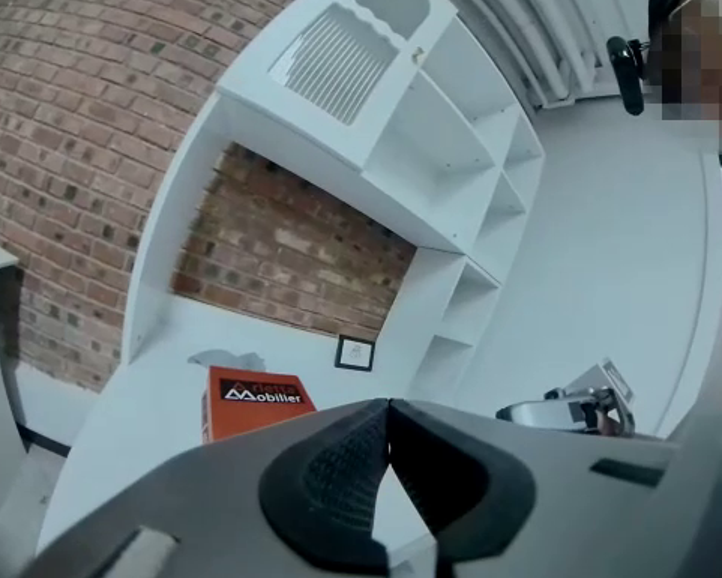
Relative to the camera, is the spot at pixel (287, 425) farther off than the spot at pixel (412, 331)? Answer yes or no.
no
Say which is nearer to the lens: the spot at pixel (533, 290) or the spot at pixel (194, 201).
Closer: the spot at pixel (194, 201)
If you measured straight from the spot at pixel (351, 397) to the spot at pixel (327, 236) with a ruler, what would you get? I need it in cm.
Straight line: 50.7 cm.
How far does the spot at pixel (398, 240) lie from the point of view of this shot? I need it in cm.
87.6 cm.
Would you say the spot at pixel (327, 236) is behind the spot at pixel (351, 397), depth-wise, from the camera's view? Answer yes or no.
yes
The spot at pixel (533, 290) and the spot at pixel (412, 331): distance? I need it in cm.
About 72.4 cm.
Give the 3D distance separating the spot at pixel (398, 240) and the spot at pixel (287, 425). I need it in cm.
I'd say 85.0 cm.
